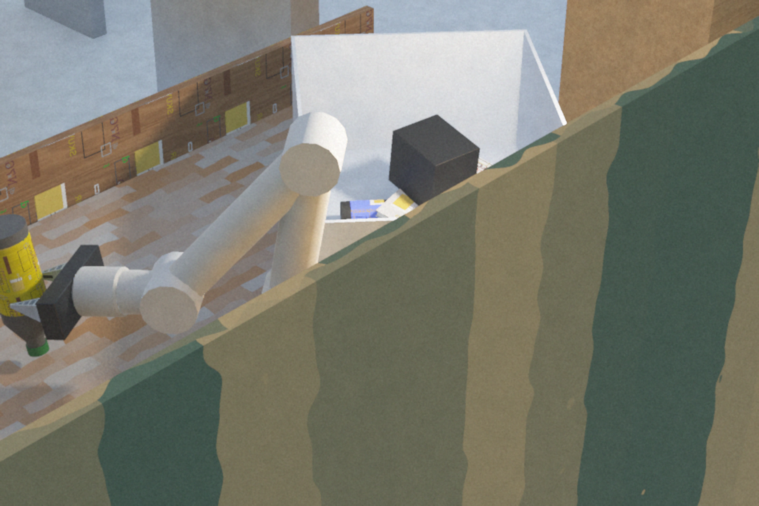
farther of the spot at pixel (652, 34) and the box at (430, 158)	The spot at pixel (652, 34)
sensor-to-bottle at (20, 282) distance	1.92 m
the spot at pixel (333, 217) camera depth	2.36 m
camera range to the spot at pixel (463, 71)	2.49 m
